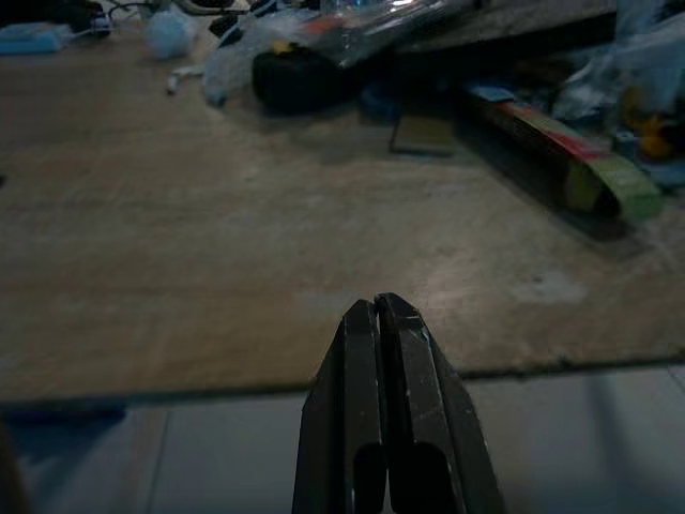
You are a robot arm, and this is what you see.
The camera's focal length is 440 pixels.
farther of point (107, 373) and point (373, 45): point (373, 45)
shallower of point (31, 199) and point (488, 233): point (488, 233)
camera range to point (431, 20) (centimeters): 34.7
depth to point (326, 429) (centimeters): 7.2
point (236, 374) depth (from camera) (centimeters): 17.0
